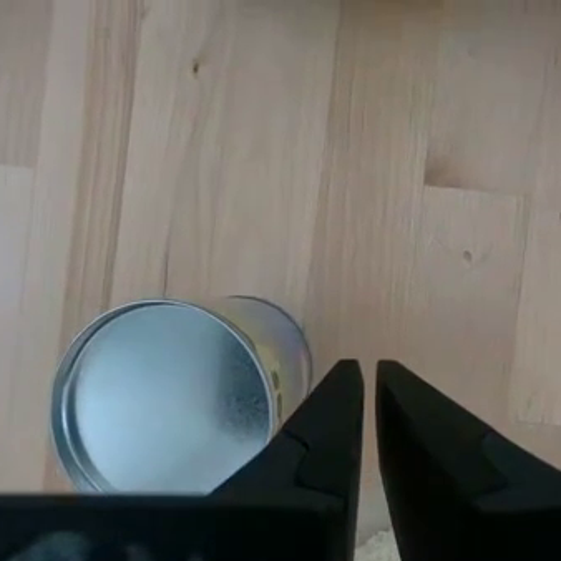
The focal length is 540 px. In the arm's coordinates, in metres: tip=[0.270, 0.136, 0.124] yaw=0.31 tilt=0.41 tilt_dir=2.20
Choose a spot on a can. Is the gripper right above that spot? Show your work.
Can: at (183, 382)
Spot straight below the gripper: (387, 348)
Offset right in the image ≈ -0.057 m
Offset up in the image ≈ -0.005 m
Image right, in the arm's axes = (cos(yaw), sin(yaw)) = (cos(0.31), sin(0.31)) = (0.952, 0.305)
Image up, in the arm's axes = (-sin(yaw), cos(yaw)) = (-0.305, 0.952)
Move = offset right × image right + offset up × image up = -0.057 × (0.952, 0.305) + (-0.005) × (-0.305, 0.952) = (-0.053, -0.022) m
Goal = tip + move = (0.270, 0.136) + (-0.053, -0.022) = (0.217, 0.114) m
Length of the move = √((-0.053)² + (-0.022)²) = 0.057 m
Lined up (within 0.02 m)? 0.057 ≥ 0.02, so no
